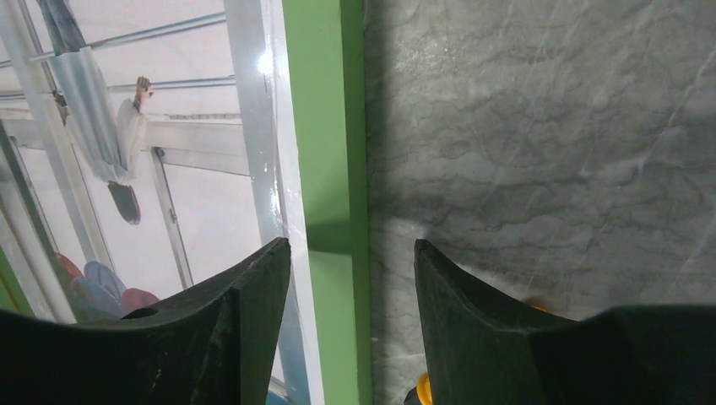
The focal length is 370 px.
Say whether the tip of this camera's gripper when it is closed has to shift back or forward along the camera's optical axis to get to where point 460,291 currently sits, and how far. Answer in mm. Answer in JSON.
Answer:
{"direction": "back", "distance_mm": 60}

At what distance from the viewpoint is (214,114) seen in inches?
6.87

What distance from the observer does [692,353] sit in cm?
3.1

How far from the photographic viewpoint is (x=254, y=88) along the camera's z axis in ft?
0.514

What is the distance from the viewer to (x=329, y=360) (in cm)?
17.9

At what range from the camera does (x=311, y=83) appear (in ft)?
0.421

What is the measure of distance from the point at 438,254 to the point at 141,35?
175 mm

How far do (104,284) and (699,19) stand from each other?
38.9cm

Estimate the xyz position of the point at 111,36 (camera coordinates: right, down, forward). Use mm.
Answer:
(-131, -85, 187)

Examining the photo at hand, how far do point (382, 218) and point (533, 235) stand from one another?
6.0 cm

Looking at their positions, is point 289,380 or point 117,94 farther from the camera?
point 289,380

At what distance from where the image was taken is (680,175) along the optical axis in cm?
10.3

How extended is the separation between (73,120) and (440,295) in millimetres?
263

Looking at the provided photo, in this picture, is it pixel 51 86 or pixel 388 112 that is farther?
pixel 51 86

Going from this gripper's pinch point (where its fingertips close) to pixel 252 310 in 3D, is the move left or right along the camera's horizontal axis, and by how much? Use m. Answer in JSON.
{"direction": "left", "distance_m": 0.025}

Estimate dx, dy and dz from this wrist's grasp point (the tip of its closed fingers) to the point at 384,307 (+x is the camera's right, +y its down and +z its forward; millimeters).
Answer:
(15, 33, 29)

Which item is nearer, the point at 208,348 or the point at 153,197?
the point at 208,348

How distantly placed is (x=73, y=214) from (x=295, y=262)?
22.0 centimetres

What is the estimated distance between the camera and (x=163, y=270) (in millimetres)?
255

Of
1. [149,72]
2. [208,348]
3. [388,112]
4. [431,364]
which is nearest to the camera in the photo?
[208,348]

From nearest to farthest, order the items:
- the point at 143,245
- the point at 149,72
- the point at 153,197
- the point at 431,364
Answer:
the point at 431,364, the point at 149,72, the point at 153,197, the point at 143,245

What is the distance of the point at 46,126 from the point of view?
0.252 meters

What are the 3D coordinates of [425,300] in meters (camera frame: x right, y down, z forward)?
(0.020, 0.032, 0.117)

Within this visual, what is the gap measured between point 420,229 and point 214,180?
11.3cm

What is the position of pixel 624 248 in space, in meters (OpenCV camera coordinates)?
(0.084, 0.015, 0.117)

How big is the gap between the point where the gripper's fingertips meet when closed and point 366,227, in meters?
0.016

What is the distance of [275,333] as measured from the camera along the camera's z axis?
0.417 feet
